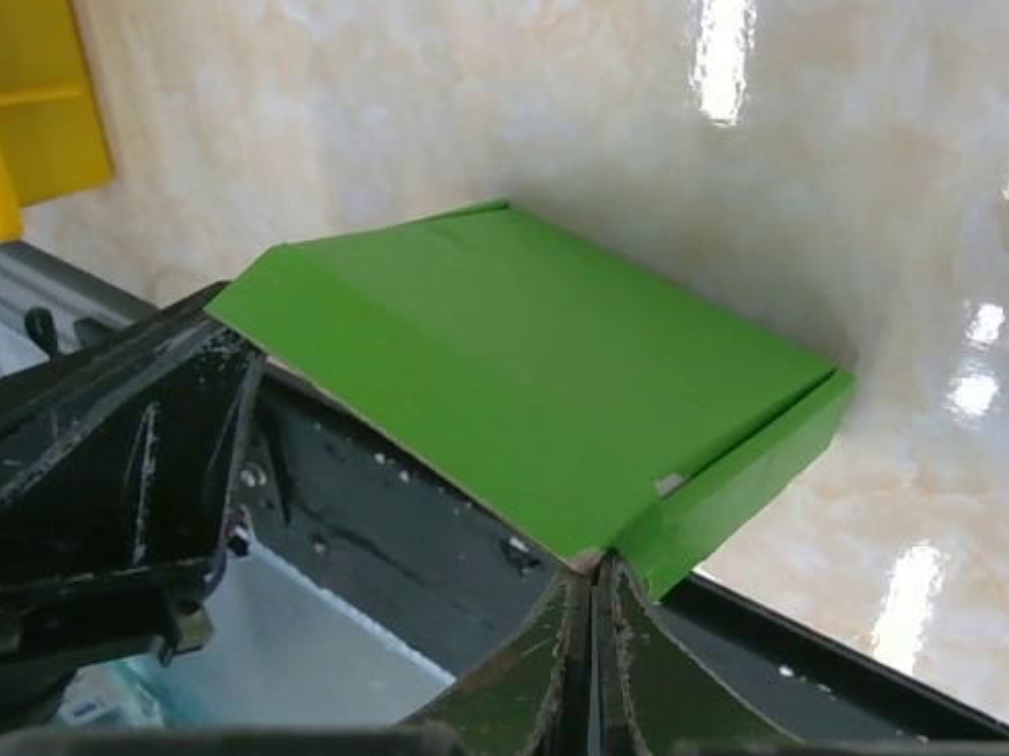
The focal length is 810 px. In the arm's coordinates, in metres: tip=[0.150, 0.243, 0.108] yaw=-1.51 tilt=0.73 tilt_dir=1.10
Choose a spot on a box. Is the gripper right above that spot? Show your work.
Box: pixel (605, 407)
Spot straight below the gripper: (642, 533)
Error right in the picture: about -0.020 m
Error up in the picture: about 0.016 m
Picture right, in the arm's axes = (cos(yaw), sin(yaw)) = (cos(-1.51), sin(-1.51)) = (0.061, -0.998)
Picture up, in the arm's axes = (-sin(yaw), cos(yaw)) = (0.998, 0.061)
Move = error right * picture right + error up * picture up = -0.020 * (0.061, -0.998) + 0.016 * (0.998, 0.061) = (0.015, 0.021) m
Goal = tip + move = (0.150, 0.243) + (0.015, 0.021) = (0.165, 0.264) m
Distance to move = sqrt(0.015^2 + 0.021^2) = 0.026 m
Lined up (within 0.02 m)? 0.026 >= 0.02, so no
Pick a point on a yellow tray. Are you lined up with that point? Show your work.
Yellow tray: pixel (29, 120)
Spot straight below the gripper: (642, 533)
Error right in the picture: about -0.360 m
Error up in the picture: about 0.041 m
Picture right, in the arm's axes = (cos(yaw), sin(yaw)) = (cos(-1.51), sin(-1.51)) = (0.061, -0.998)
Picture up, in the arm's axes = (-sin(yaw), cos(yaw)) = (0.998, 0.061)
Move = error right * picture right + error up * picture up = -0.360 * (0.061, -0.998) + 0.041 * (0.998, 0.061) = (0.019, 0.362) m
Goal = tip + move = (0.150, 0.243) + (0.019, 0.362) = (0.169, 0.605) m
Distance to move = sqrt(0.019^2 + 0.362^2) = 0.362 m
Lined up (within 0.02 m)? 0.362 >= 0.02, so no
